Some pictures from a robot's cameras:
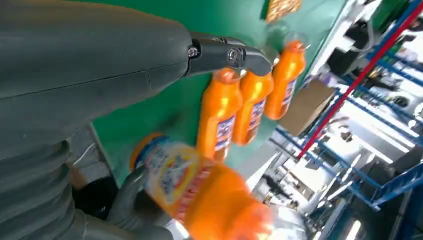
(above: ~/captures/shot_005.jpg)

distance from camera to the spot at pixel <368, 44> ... 73 cm.
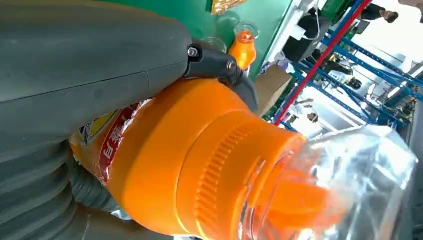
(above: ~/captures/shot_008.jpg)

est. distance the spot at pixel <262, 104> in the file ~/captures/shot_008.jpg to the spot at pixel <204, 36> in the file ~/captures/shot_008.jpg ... 58 cm.
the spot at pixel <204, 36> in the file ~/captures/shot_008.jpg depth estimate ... 45 cm.
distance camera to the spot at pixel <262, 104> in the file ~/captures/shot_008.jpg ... 97 cm.
